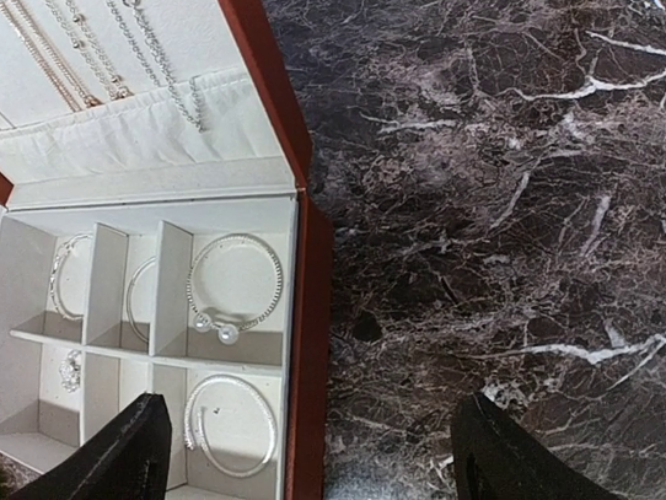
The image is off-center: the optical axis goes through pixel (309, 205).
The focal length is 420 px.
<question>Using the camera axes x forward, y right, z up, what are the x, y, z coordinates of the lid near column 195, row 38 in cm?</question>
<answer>(15.0, -4.4, 6.5)</answer>
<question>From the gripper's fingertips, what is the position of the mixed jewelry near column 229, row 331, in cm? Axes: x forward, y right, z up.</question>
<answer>(13.1, -4.5, -1.8)</answer>
